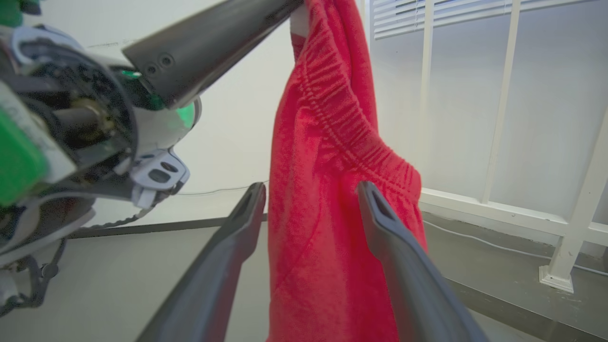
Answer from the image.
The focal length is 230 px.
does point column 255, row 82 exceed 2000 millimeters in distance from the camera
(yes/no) No
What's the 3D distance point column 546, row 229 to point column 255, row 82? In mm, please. About 990 millimeters
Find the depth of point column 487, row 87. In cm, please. About 75.0 centimeters
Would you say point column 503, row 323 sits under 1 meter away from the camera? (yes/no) Yes
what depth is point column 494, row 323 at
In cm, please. About 57.4 centimeters
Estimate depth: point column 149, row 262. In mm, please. About 859 millimeters
